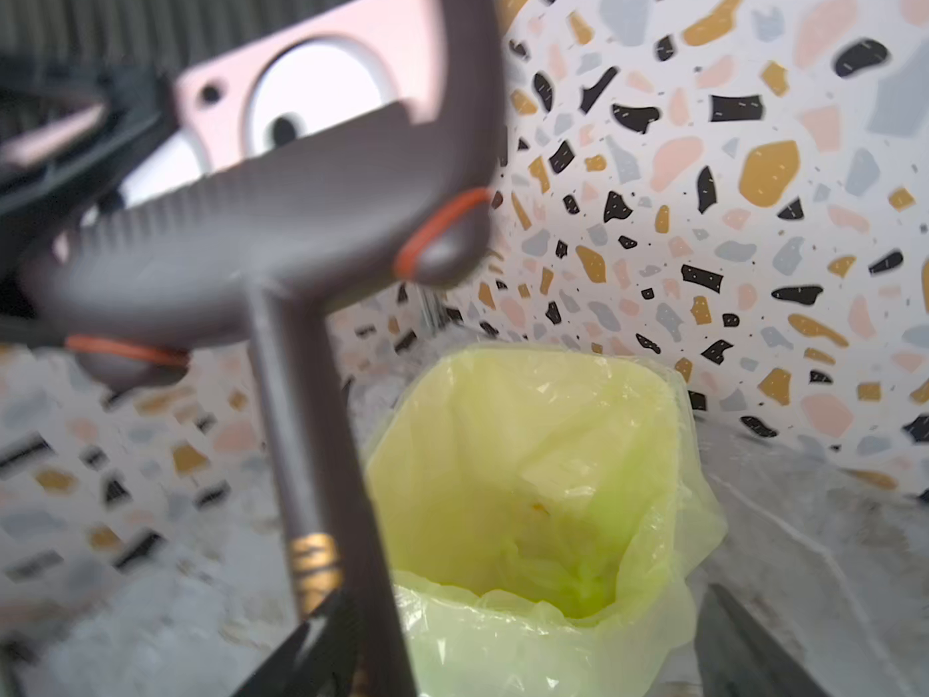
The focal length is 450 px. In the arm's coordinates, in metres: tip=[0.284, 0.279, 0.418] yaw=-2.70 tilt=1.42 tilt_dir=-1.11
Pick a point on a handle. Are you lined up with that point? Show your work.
Handle: pixel (320, 512)
Spot straight below the gripper: below the image
Offset right in the image ~ -0.042 m
Offset up in the image ~ 0.014 m
Image right, in the arm's axes = (cos(yaw), sin(yaw)) = (cos(-2.70), sin(-2.70)) = (-0.904, -0.427)
Image up, in the arm's axes = (-sin(yaw), cos(yaw)) = (0.427, -0.904)
Move = offset right * image right + offset up * image up = -0.042 * (-0.904, -0.427) + 0.014 * (0.427, -0.904) = (0.044, 0.005) m
New position = tip + move = (0.284, 0.279) + (0.044, 0.005) = (0.328, 0.284) m
Length of the move = sqrt(0.044**2 + 0.005**2) = 0.044 m
Lined up (within 0.02 m)? 0.044 >= 0.02, so no
